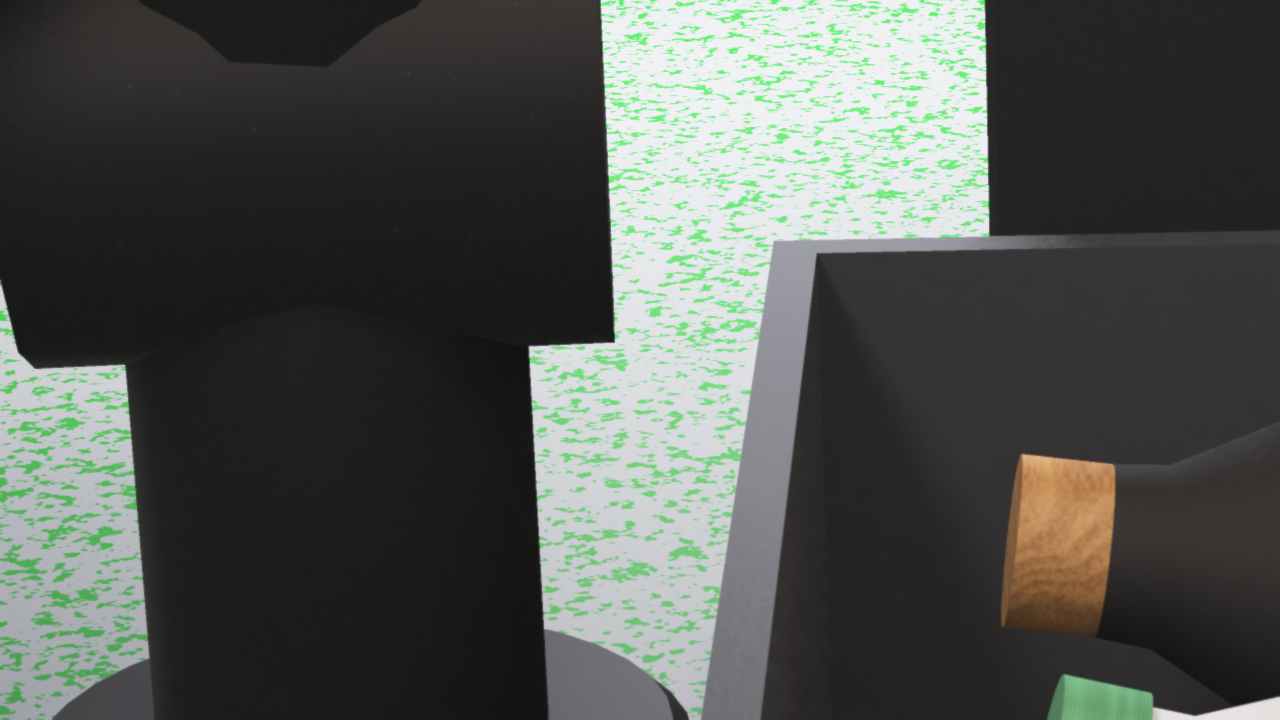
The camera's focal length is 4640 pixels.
**Give me the range from the camera to the surface at [541, 462]. Give it in mm.**
about 1191 mm

**What distance is the surface at [450, 260] from the camera at in mm?**
about 857 mm

**How far back from the lens is the surface at [784, 559] in mm?**
about 798 mm

**Check which of the surface at [1118, 42] and the surface at [1218, 653] is farther from the camera.**
the surface at [1118, 42]

**I want to know how far the surface at [1118, 42] is from the surface at [450, 260]. Give it in mm.**
about 196 mm

**Compare the depth of the surface at [725, 398] and the surface at [1042, 249]. Which is farther?**
the surface at [725, 398]

